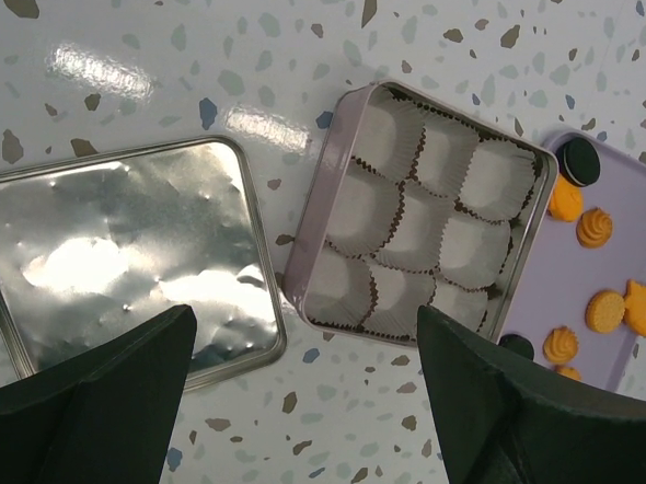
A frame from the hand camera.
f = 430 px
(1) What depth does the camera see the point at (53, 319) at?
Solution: ~29.7 cm
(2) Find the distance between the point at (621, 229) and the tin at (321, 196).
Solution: ~35.2 cm
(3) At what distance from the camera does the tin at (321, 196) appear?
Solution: ~31.4 cm
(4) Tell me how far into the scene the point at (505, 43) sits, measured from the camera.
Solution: ~37.0 cm
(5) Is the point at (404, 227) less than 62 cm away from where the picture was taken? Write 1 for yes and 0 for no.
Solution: 1
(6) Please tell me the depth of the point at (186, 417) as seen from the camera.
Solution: ~34.2 cm
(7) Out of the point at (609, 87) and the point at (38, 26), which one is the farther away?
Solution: The point at (609, 87)
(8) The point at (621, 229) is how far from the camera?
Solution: ~45.3 cm
